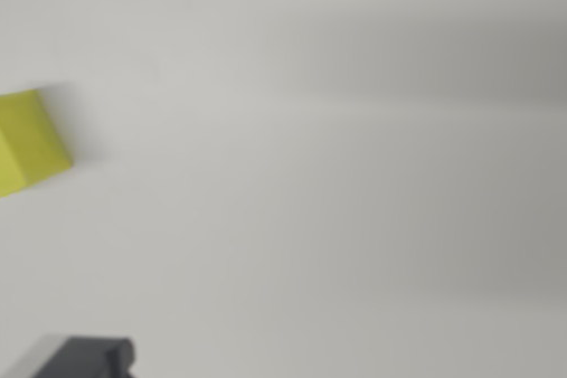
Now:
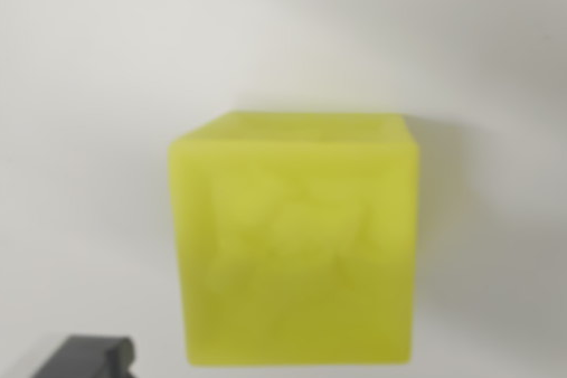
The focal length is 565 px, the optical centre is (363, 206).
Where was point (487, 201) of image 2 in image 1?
[91, 116]
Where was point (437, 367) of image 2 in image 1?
[116, 206]
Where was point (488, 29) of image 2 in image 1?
[47, 39]
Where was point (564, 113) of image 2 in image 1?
[100, 62]
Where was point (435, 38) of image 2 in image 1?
[27, 52]
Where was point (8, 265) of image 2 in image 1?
out of view
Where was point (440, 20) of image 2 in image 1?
[25, 44]
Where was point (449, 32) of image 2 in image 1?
[31, 47]
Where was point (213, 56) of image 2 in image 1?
out of view
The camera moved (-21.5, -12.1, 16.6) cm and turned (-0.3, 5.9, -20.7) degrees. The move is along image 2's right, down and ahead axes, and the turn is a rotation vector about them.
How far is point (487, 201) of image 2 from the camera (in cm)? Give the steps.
Same point in image 1: (91, 116)
Lens distortion: small
Without the rotation = (91, 116) rotated by (0.3, -5.9, 20.7) degrees = (70, 2)
Parallax in x = 70 - 487 = -417 px
Pixels from centre = 70 - 363 = -293 px
Depth = (focal length * move right - pixels from centre * move ahead) / parallax = (565 * (-21.5) - (-293) * 16.6) / (-417) = (-12147.5 - (-4863.8)) / (-417) = -7283.7 / (-417) = 17.5 cm
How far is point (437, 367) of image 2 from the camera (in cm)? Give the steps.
Same point in image 1: (116, 206)
Lens distortion: small
Without the rotation = (116, 206) rotated by (0.3, -5.9, 20.7) degrees = (62, 100)
Parallax in x = 62 - 437 = -375 px
Pixels from centre = 62 - 363 = -301 px
Depth = (focal length * move right - pixels from centre * move ahead) / parallax = (565 * (-21.5) - (-301) * 16.6) / (-375) = (-12147.5 - (-4996.6)) / (-375) = -7150.9 / (-375) = 19.1 cm
